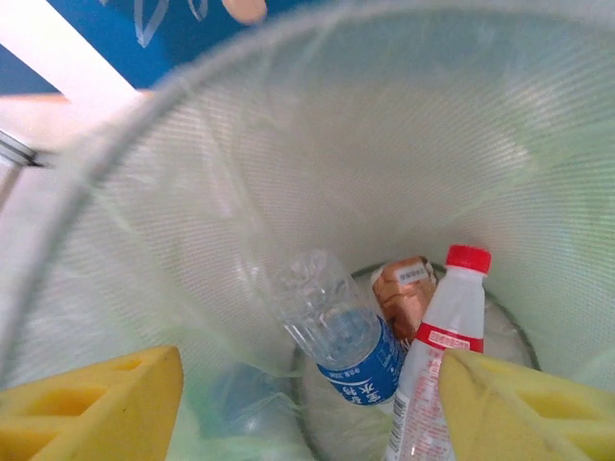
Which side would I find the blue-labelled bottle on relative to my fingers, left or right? right
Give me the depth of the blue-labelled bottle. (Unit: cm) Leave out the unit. 28.1
